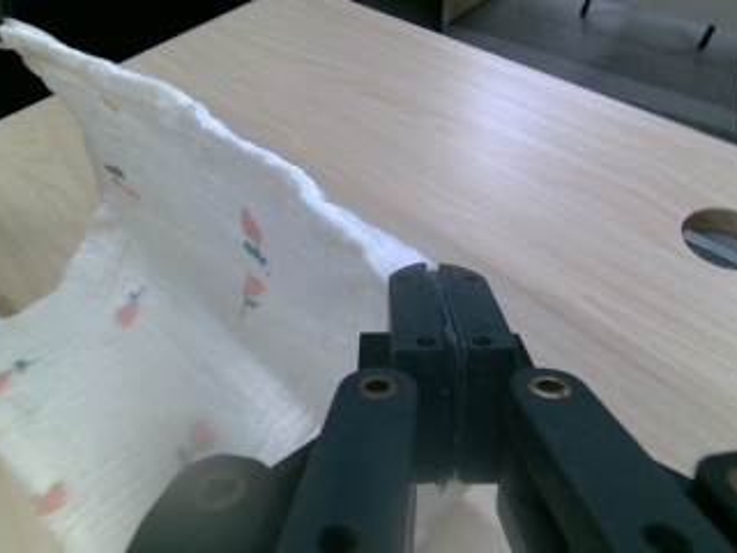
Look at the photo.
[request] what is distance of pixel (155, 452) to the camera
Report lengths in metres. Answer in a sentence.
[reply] From the viewpoint of this photo, pixel (155, 452) is 0.255 m away.
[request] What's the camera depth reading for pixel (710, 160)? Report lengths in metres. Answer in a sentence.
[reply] Relative to the camera, pixel (710, 160) sits at a depth of 0.327 m.
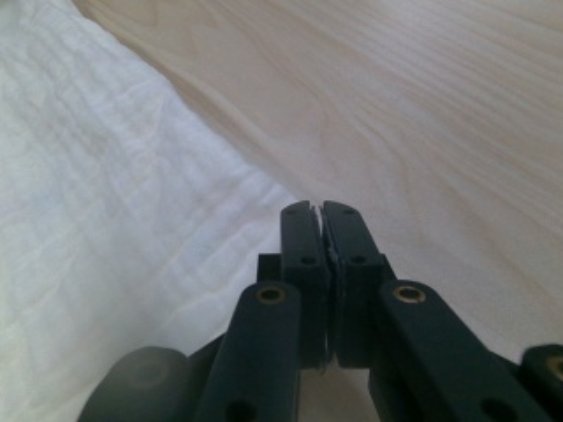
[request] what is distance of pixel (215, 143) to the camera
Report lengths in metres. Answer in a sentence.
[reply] From the viewpoint of this photo, pixel (215, 143) is 0.160 m away.
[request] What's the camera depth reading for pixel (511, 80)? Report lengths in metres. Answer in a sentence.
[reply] Relative to the camera, pixel (511, 80) sits at a depth of 0.154 m.
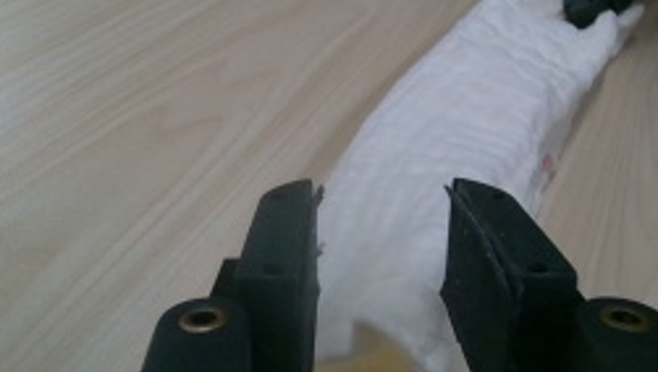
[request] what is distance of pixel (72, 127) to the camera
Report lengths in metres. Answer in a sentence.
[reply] From the viewpoint of this photo, pixel (72, 127) is 0.212 m away.
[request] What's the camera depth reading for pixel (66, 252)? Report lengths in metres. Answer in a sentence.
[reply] Relative to the camera, pixel (66, 252) sits at a depth of 0.177 m.
